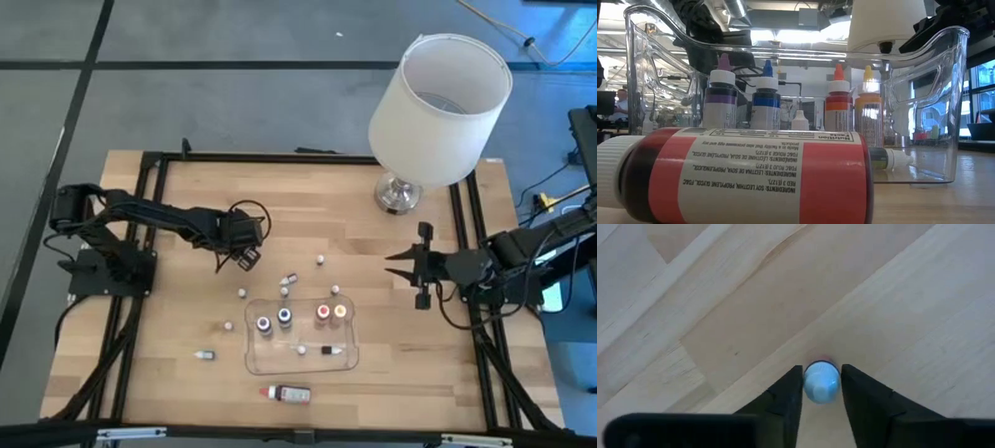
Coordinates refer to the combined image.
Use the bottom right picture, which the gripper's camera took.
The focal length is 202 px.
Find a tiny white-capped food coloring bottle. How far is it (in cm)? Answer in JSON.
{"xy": [821, 382], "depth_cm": 8.6}
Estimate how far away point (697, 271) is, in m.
0.133
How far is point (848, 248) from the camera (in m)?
0.120
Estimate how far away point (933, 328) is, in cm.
11.4
